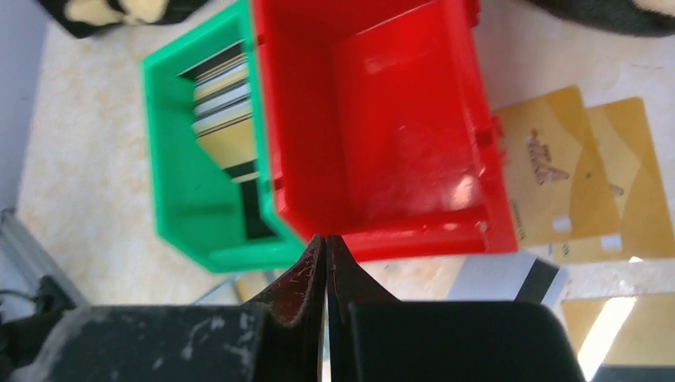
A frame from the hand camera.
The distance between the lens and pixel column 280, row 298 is 0.080 metres.
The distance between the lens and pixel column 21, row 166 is 0.595 metres.
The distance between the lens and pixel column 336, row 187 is 0.247 metres.
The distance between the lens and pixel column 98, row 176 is 0.457 metres.
